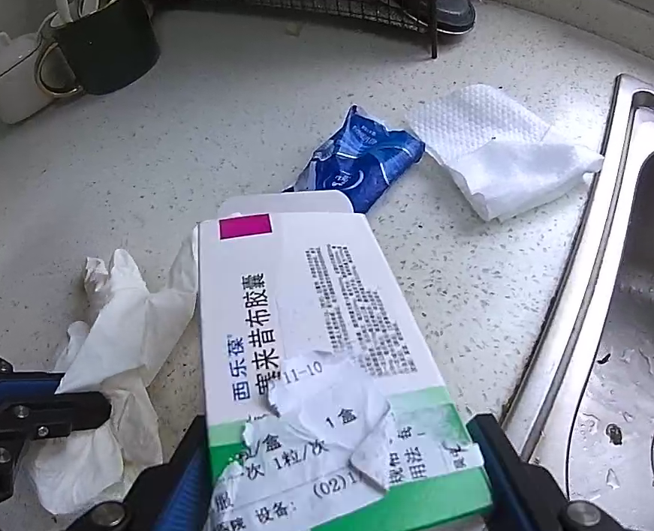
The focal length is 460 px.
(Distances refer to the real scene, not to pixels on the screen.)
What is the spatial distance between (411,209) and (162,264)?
0.152m

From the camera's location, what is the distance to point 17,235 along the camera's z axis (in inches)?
11.77

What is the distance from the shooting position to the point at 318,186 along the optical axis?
0.250 m

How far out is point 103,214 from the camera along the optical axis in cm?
29.3

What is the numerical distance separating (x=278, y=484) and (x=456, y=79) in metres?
0.324

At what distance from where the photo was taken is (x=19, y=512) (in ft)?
0.623

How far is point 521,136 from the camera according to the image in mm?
269

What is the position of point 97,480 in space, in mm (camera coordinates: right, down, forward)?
(-107, 96, 172)

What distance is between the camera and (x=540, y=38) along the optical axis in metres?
0.351

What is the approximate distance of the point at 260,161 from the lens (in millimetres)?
296

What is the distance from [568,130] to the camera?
28.4 cm

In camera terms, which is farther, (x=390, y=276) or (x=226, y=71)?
(x=226, y=71)

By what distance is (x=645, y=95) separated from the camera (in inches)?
11.64

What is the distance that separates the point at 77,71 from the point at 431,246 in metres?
0.354

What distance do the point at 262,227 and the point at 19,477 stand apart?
220 millimetres

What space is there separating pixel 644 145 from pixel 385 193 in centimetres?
21.2

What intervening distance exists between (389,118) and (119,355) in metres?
0.231

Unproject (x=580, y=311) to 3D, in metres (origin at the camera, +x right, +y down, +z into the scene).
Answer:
(0.133, 0.023, 0.212)

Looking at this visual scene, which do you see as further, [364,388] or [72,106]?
[72,106]

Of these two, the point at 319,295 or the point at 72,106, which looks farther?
the point at 72,106

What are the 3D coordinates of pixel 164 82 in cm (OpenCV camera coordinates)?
(-14.7, -16.8, 37.1)

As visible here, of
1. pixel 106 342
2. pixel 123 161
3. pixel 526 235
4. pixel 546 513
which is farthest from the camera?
pixel 123 161

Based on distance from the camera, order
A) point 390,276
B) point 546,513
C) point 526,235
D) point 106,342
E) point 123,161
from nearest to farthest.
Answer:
point 546,513, point 390,276, point 106,342, point 526,235, point 123,161
